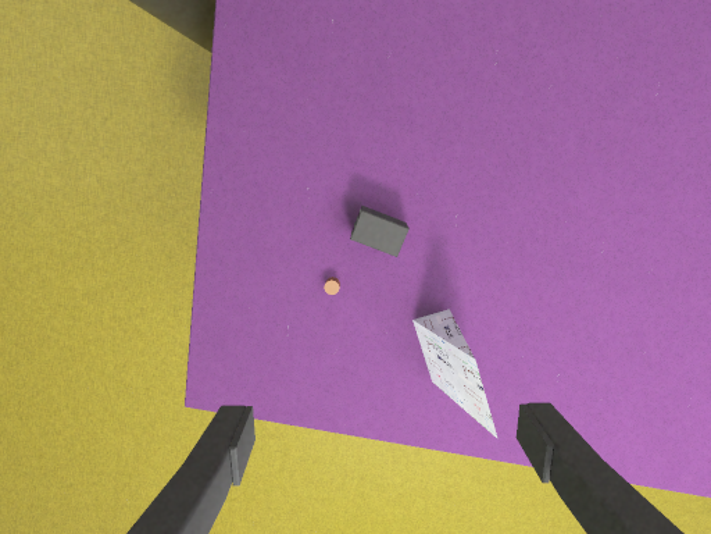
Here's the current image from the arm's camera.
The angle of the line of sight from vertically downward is 15 degrees.
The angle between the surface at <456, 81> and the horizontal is 0 degrees.
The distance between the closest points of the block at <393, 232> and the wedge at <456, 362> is 94 mm.
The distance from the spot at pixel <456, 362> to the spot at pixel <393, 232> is 153 mm.
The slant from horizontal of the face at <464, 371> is 70 degrees.
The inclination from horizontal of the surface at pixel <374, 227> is 0 degrees.
